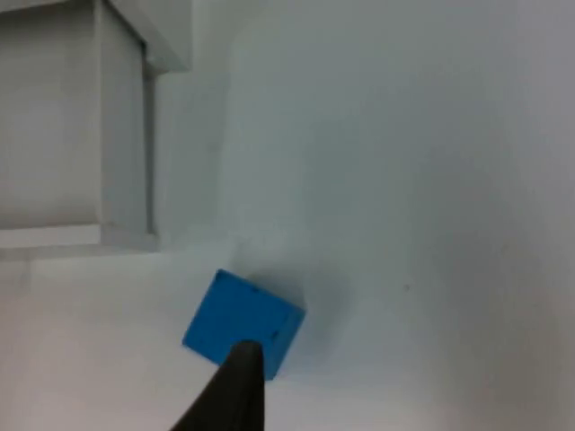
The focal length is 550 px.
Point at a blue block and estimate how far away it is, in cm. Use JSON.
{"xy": [238, 312], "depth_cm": 31.0}
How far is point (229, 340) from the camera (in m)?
0.307
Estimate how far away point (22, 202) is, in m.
0.421
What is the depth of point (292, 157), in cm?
37.9
